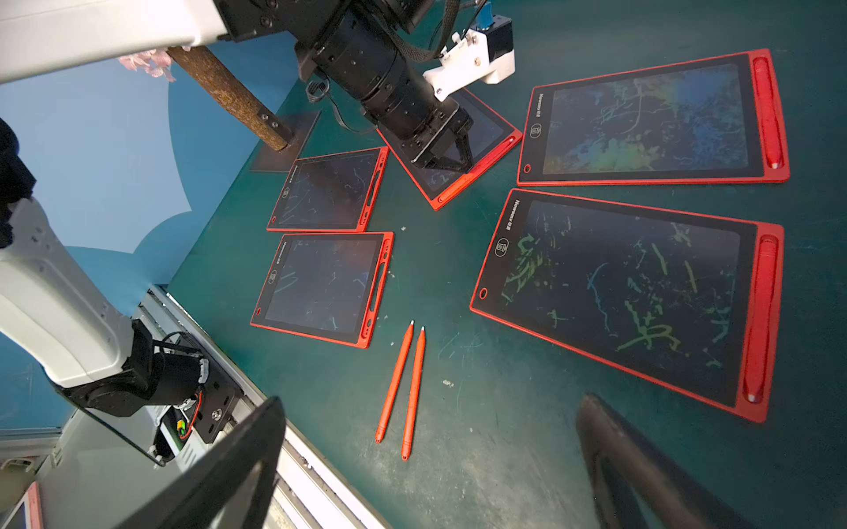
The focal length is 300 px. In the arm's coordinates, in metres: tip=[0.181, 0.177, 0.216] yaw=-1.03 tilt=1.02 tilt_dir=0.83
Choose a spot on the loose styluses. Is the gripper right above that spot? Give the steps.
Loose styluses: at (414, 393)
Going straight down, the gripper lands at: (524, 419)
Offset right in the picture: about -0.108 m
Offset up in the picture: about 0.022 m
Picture right, in the arm's axes = (cos(yaw), sin(yaw)) = (cos(-1.03), sin(-1.03)) = (0.515, -0.857)
Picture up, in the arm's axes = (-sin(yaw), cos(yaw)) = (0.857, 0.515)
Move = offset right * picture right + offset up * picture up = -0.108 * (0.515, -0.857) + 0.022 * (0.857, 0.515) = (-0.037, 0.104) m
Target = tip + move = (0.181, 0.177) + (-0.037, 0.104) = (0.144, 0.281) m
Length of the move = sqrt((-0.037)^2 + 0.104^2) = 0.110 m
Lined up (within 0.02 m)? 0.110 >= 0.02, so no
